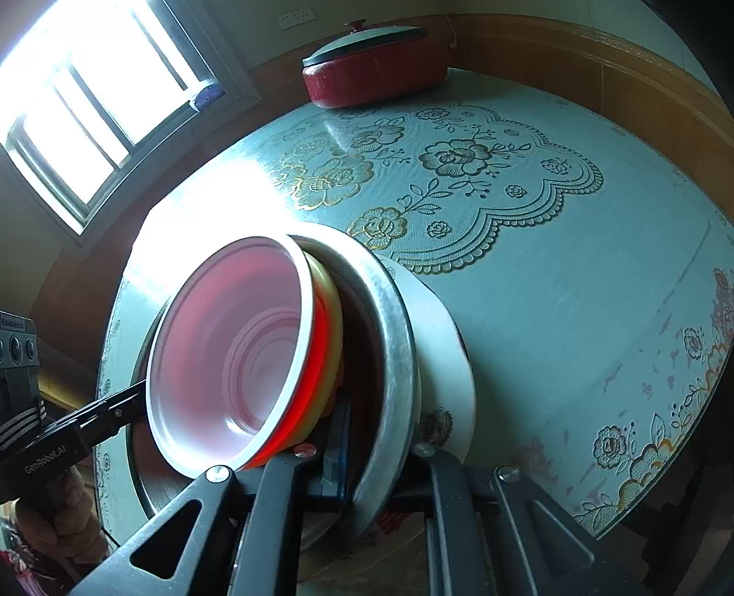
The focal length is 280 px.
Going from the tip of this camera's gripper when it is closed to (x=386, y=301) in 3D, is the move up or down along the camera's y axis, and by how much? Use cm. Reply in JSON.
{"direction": "up", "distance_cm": 4.3}

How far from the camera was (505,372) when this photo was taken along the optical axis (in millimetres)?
152

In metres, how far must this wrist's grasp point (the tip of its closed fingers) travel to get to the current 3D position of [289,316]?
0.052

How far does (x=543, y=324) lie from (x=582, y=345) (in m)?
0.031

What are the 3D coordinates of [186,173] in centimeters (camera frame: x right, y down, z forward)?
(-84.5, -71.0, 103.9)

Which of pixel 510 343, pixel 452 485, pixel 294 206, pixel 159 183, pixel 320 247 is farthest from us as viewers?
pixel 159 183

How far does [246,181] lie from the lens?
1.377ft

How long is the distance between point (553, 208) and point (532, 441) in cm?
19.6

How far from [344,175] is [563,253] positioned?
0.258 metres

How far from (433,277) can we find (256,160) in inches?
18.35

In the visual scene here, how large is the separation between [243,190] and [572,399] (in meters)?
0.495

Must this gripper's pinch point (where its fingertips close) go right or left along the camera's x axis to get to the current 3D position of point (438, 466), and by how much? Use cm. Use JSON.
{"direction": "right", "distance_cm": 2.2}

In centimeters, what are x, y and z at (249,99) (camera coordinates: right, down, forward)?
(-49.4, -98.5, 89.7)

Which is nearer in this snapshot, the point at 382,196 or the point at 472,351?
the point at 472,351

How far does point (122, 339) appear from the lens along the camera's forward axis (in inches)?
13.05

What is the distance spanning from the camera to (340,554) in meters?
0.063

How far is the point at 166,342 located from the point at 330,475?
0.354 ft

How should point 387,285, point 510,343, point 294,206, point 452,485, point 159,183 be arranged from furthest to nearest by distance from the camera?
point 159,183, point 294,206, point 510,343, point 387,285, point 452,485

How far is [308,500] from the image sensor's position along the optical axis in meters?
0.067

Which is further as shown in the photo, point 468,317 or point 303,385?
point 468,317

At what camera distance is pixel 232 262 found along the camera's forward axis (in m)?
0.123

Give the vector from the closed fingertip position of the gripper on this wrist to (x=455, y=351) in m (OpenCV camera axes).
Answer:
(0.046, -0.021, 0.006)

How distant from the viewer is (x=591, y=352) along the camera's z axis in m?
0.135

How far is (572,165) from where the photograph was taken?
0.212 metres

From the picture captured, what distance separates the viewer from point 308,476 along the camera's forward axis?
0.242 feet

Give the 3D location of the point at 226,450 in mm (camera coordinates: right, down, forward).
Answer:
(-63, 61, 113)

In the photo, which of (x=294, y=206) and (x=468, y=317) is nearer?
(x=468, y=317)
